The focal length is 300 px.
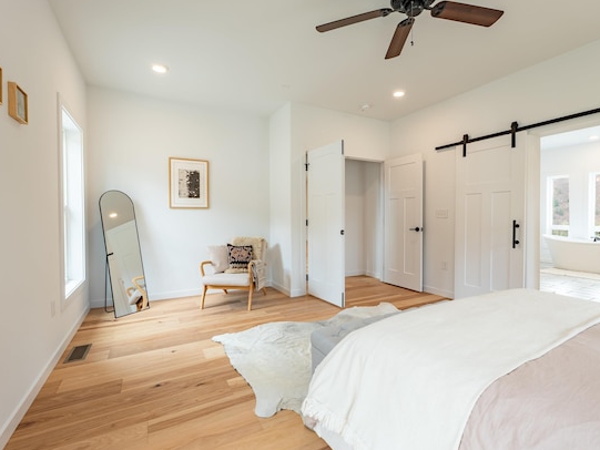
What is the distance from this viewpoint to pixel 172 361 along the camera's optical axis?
241 centimetres

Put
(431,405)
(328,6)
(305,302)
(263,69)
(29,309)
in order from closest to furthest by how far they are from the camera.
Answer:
(431,405)
(29,309)
(328,6)
(263,69)
(305,302)

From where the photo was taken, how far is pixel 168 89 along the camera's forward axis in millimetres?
3825

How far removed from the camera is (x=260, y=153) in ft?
15.8

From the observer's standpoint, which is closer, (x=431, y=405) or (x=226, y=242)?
(x=431, y=405)

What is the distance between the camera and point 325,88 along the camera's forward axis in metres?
3.74

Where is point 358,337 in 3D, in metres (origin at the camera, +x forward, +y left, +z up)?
(1.25, -0.25, -0.48)

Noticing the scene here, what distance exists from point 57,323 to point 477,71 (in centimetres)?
475

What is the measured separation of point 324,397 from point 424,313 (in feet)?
2.04

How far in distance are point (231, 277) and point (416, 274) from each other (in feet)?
8.94

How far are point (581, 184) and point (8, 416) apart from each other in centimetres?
937

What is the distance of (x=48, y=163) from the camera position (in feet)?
7.63

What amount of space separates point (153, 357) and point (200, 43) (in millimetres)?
2833

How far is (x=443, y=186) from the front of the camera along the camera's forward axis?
4.16 meters

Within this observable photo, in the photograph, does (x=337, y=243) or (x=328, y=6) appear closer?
(x=328, y=6)

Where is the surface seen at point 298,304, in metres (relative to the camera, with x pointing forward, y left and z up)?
(3.89, 0.00, -1.03)

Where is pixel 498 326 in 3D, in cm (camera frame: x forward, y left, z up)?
(126, -87, -44)

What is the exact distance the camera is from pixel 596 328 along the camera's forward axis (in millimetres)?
1231

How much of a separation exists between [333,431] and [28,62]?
282 centimetres

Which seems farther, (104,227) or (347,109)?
(347,109)

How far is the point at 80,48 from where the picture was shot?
2957 millimetres

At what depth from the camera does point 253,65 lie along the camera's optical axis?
3.23 m

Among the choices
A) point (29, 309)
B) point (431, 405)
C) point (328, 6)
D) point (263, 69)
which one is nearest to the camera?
point (431, 405)
